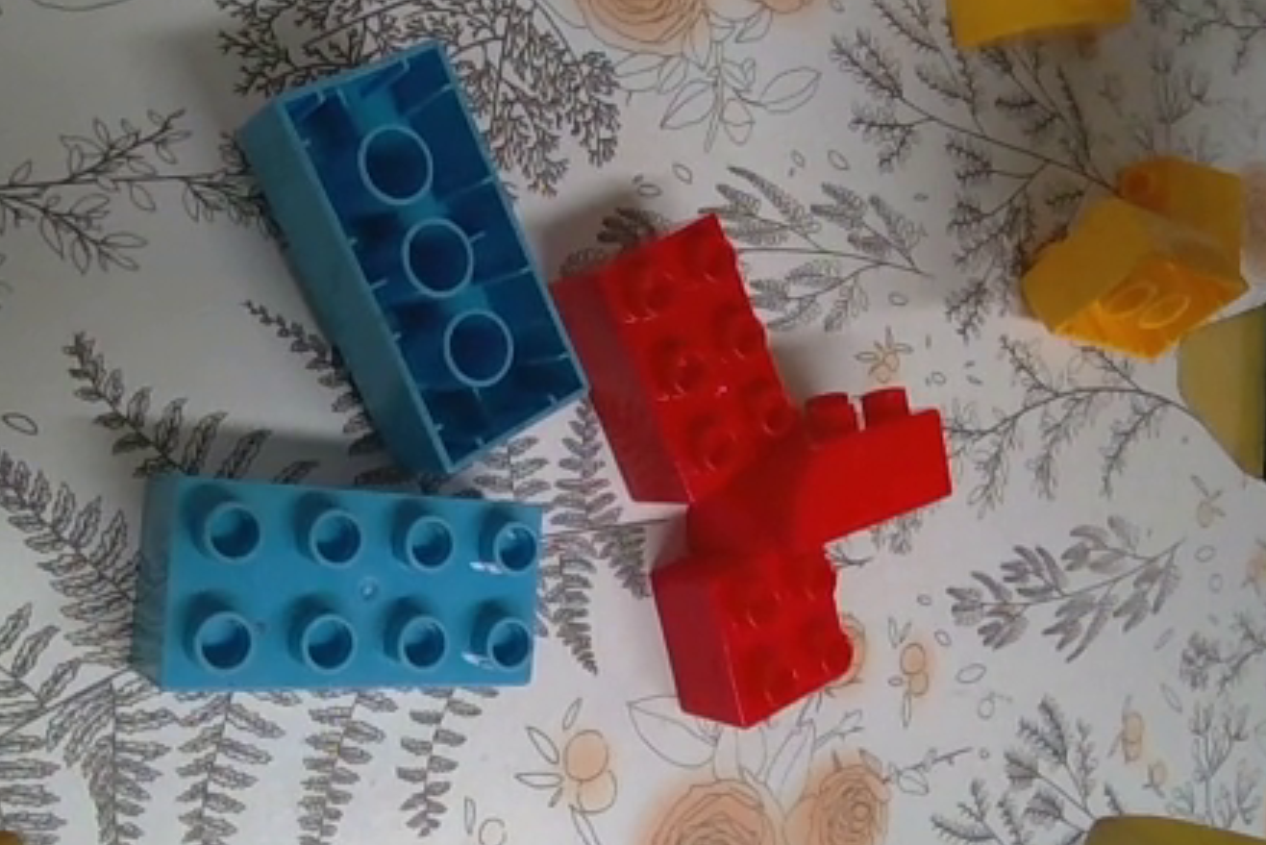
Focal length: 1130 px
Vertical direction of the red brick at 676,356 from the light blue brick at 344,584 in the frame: up
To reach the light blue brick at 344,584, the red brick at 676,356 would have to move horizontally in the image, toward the left.
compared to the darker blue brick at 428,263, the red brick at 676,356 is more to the right in this shot.
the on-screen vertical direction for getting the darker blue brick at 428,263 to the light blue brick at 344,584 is down
